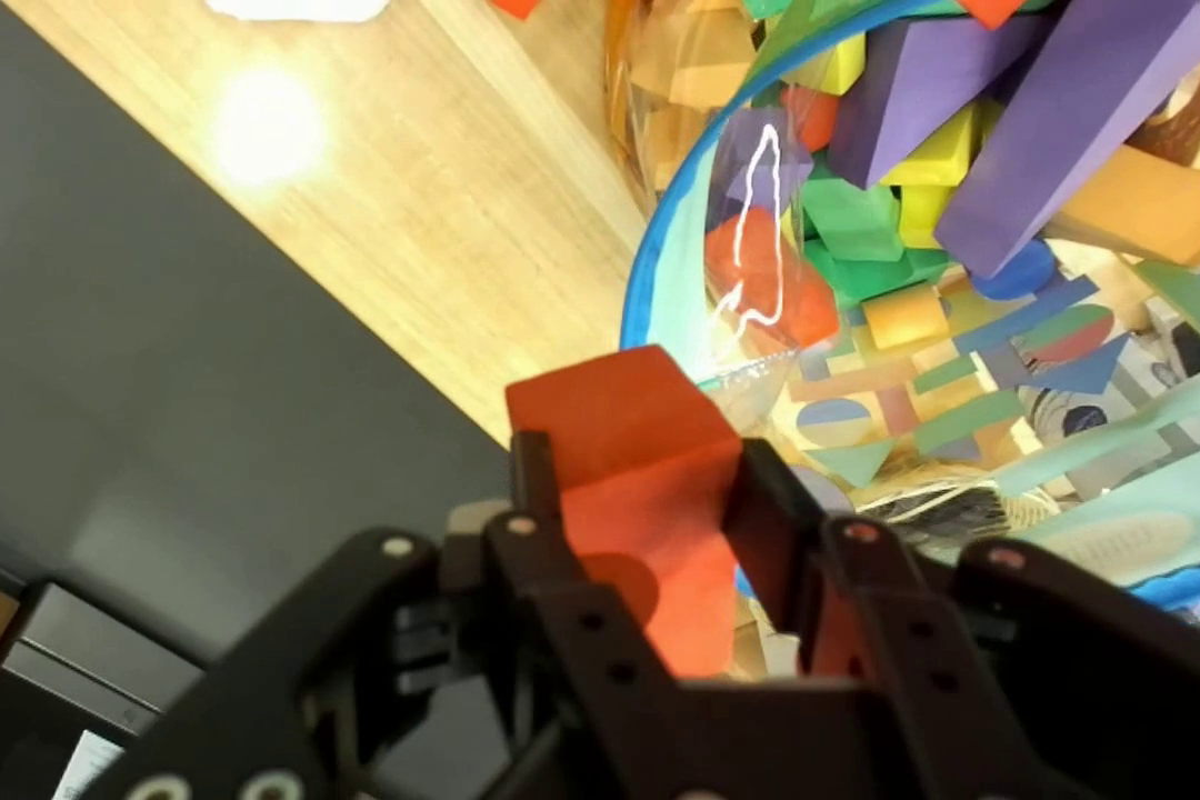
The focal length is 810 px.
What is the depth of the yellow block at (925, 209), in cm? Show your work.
True span ≈ 3.1 cm
Edge pixels: (922, 247), (928, 185)
Apparent span = sqrt((928 - 922)^2 + (247 - 185)^2) = 62 px
Distance from the camera = focal length * true span / apparent span = 810 * 3.1 / 62 = 40.5 cm
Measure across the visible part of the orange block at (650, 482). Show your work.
True span ≈ 7.1 cm
Edge pixels: (591, 361), (731, 646)
Apparent span = sqrt((731 - 591)^2 + (646 - 361)^2) = 318 px
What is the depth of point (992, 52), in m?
0.36
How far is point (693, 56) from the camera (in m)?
0.36
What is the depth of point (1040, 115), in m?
0.35
